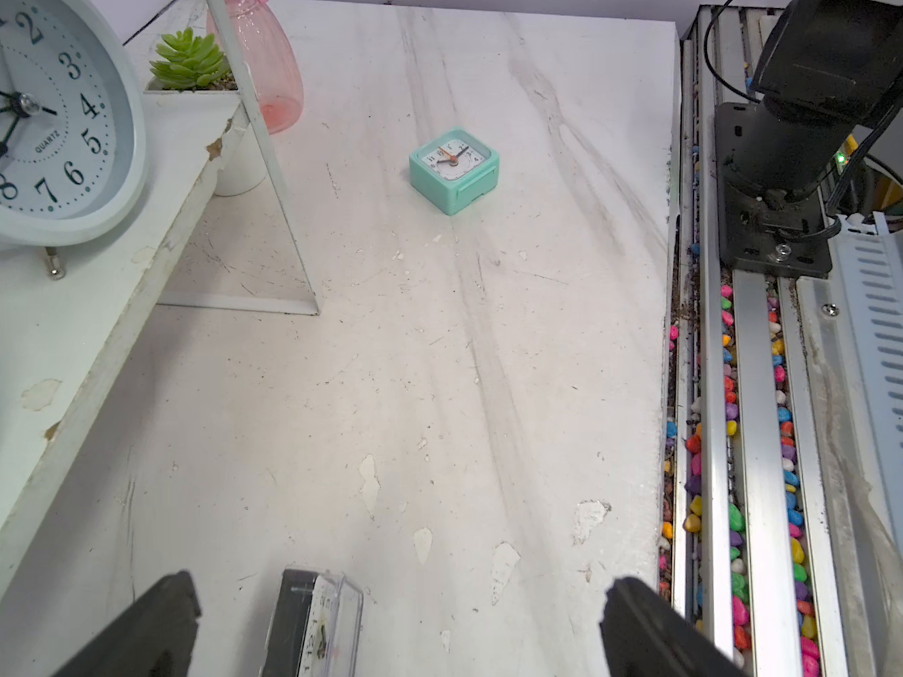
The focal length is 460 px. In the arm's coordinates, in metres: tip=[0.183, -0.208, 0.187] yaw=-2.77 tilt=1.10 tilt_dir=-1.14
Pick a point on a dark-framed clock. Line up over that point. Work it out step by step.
Dark-framed clock: at (308, 650)
Where the gripper would land: (446, 661)
Gap right in the picture: about -0.057 m
Gap up in the picture: about 0.002 m
Picture right, in the arm's axes = (cos(yaw), sin(yaw)) = (cos(-2.77), sin(-2.77)) = (-0.932, -0.363)
Picture up, in the arm's axes = (-sin(yaw), cos(yaw)) = (0.363, -0.932)
Move = gap right * picture right + gap up * picture up = -0.057 * (-0.932, -0.363) + 0.002 * (0.363, -0.932) = (0.054, 0.019) m
Goal = tip + move = (0.183, -0.208) + (0.054, 0.019) = (0.237, -0.189) m
Length of the move = sqrt(0.054^2 + 0.019^2) = 0.057 m
Lined up before moving (within 0.02 m)? 0.057 >= 0.02, so no
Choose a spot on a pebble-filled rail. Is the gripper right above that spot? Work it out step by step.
Pebble-filled rail: at (694, 436)
Where the gripper would land: (446, 661)
Gap right in the picture: about 0.170 m
Gap up in the picture: about 0.116 m
Picture right, in the arm's axes = (cos(yaw), sin(yaw)) = (cos(-2.77), sin(-2.77)) = (-0.932, -0.363)
Picture up, in the arm's axes = (-sin(yaw), cos(yaw)) = (0.363, -0.932)
Move = gap right * picture right + gap up * picture up = 0.170 * (-0.932, -0.363) + 0.116 * (0.363, -0.932) = (-0.116, -0.170) m
Goal = tip + move = (0.183, -0.208) + (-0.116, -0.170) = (0.067, -0.378) m
Length of the move = sqrt((-0.116)^2 + (-0.170)^2) = 0.206 m
Lined up (within 0.02 m)? 0.206 >= 0.02, so no
